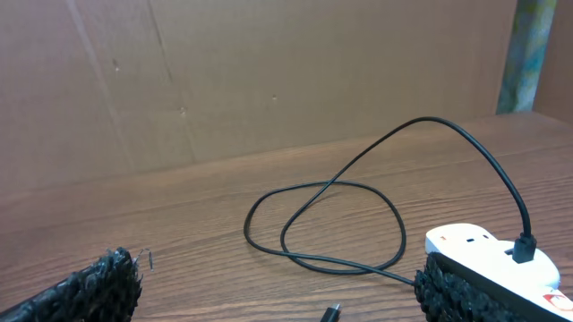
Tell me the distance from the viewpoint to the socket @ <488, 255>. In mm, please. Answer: Approximately 161 mm
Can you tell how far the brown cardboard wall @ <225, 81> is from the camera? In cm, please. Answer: Approximately 57.1 cm
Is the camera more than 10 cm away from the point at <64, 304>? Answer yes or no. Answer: No
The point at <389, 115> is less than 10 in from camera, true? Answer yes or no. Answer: No
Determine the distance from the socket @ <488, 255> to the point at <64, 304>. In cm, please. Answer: Approximately 19.1 cm
